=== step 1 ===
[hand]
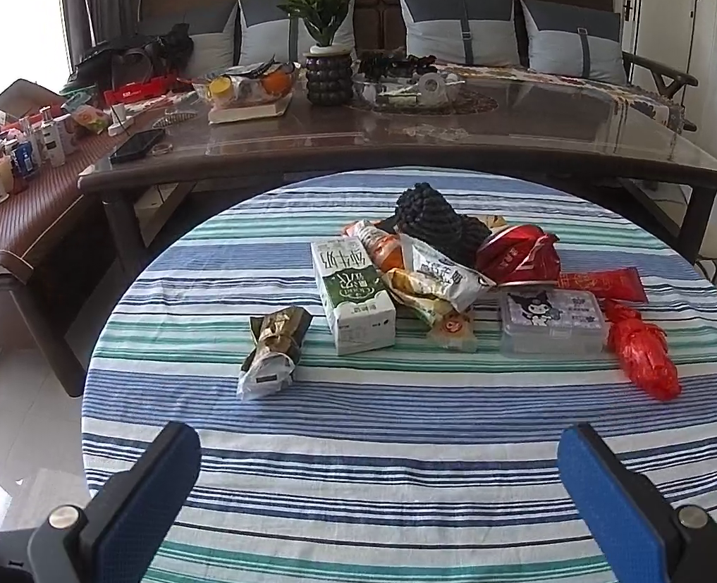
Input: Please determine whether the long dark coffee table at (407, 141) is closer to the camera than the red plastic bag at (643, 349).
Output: No.
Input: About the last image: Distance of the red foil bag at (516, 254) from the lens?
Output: About 0.333 m.
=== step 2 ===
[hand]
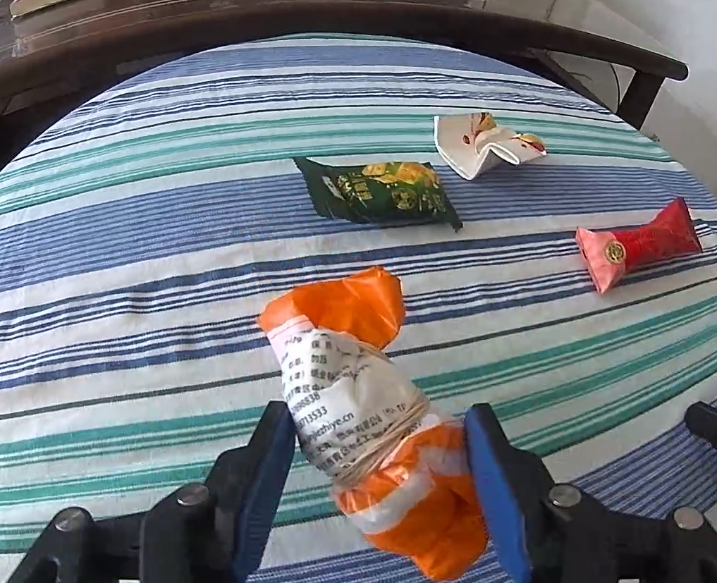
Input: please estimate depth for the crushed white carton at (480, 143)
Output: It's about 0.262 m away.
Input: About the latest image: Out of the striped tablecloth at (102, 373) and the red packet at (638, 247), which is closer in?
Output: The striped tablecloth is the nearer one.
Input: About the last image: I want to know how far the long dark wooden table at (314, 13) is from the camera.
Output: I'd say 0.369 m.
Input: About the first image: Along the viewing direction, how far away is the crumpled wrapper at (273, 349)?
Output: Roughly 0.305 m from the viewpoint.
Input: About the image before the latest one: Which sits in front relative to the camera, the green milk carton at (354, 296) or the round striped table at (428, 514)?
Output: The closer one is the round striped table.
